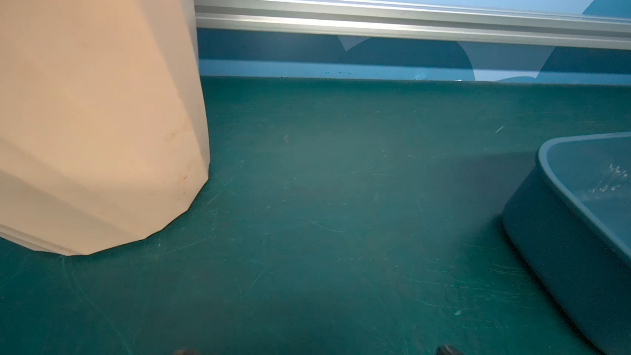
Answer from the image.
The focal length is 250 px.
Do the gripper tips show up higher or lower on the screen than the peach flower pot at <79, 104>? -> Lower.
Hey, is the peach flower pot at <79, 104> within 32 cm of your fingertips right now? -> Yes.
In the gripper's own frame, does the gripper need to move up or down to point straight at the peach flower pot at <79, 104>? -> Up.
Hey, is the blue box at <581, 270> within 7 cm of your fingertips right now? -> No.
